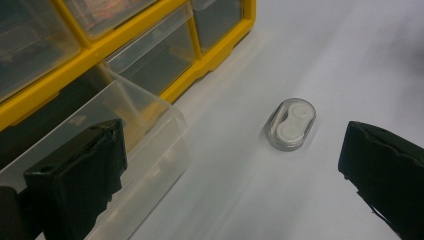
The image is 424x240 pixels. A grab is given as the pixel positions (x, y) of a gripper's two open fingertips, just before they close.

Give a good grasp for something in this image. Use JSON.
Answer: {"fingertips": [[264, 116], [318, 138]]}

